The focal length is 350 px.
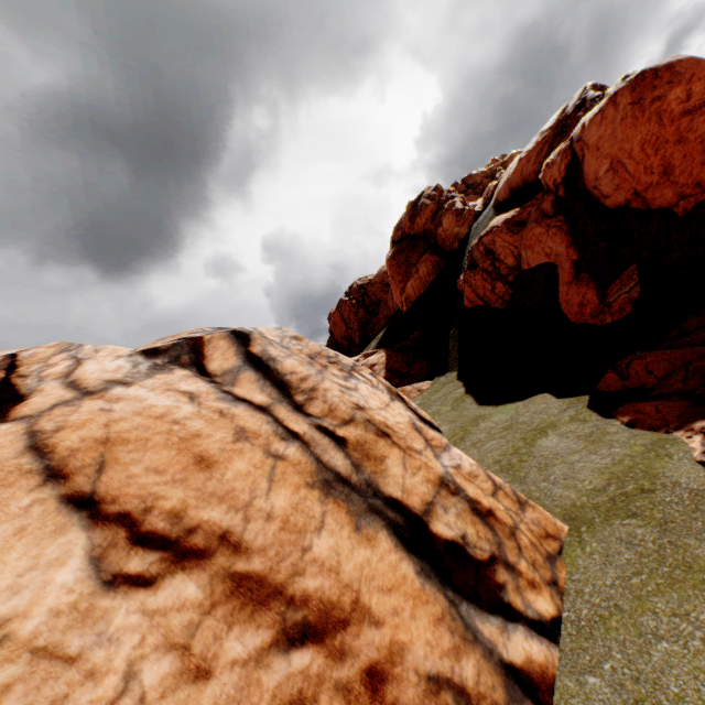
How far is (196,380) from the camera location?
5984 mm

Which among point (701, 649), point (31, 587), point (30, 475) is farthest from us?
point (701, 649)

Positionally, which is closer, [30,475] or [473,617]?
[30,475]

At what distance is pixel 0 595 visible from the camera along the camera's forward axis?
2.85m

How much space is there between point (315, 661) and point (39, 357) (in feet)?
20.0

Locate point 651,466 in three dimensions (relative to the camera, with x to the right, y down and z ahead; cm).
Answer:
(621, 237, 732)

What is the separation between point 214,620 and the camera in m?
3.51

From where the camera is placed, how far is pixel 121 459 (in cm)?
421

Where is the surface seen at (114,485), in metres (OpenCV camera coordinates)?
(-2.70, 1.50, 3.99)

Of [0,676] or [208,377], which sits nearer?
[0,676]

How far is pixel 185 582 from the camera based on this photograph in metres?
3.64

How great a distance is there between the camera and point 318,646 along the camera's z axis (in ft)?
12.3

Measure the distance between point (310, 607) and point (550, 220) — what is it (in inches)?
716

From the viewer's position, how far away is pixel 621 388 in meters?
10.6

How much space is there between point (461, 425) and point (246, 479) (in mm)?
10790

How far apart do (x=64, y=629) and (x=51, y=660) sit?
202 millimetres

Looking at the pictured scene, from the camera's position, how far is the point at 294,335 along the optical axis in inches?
448

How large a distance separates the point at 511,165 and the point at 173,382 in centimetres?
2459

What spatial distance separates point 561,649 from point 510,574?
101 centimetres

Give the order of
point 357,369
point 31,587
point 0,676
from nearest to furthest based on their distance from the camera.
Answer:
point 0,676 < point 31,587 < point 357,369

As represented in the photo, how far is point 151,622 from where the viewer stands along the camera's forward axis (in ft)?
10.6

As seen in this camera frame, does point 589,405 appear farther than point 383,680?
Yes

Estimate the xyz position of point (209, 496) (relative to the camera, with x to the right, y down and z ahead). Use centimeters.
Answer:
(-177, 178, 437)
